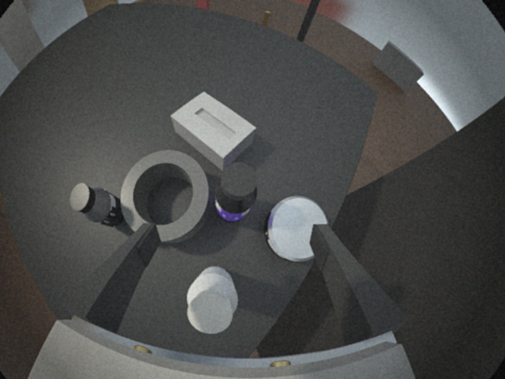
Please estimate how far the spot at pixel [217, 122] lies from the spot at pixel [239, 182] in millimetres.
138 millimetres

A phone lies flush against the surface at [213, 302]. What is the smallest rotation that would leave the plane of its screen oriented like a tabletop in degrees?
0°

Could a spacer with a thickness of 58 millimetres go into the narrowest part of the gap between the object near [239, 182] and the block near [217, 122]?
no

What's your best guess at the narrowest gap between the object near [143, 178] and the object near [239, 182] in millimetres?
8 millimetres

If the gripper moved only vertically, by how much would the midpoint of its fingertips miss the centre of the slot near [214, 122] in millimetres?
160 millimetres

